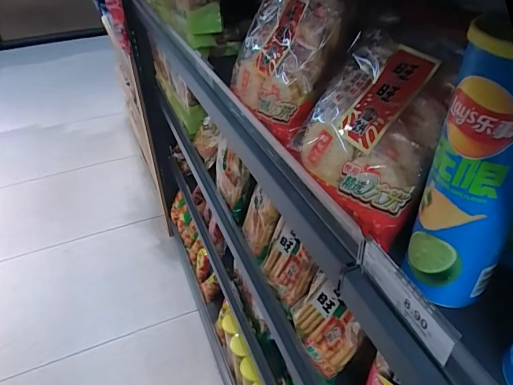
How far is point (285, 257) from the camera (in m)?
0.648
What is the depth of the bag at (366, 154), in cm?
40.1
